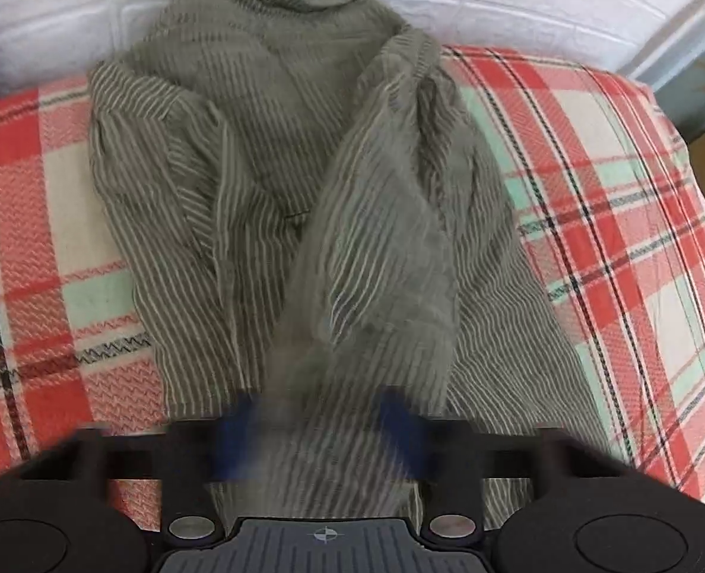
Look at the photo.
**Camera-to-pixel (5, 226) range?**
about 0.177 m

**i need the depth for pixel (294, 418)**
about 0.146 m

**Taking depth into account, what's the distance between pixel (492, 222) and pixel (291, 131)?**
about 0.118 m

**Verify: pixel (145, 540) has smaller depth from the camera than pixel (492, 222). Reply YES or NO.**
YES

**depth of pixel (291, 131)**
about 0.229 m

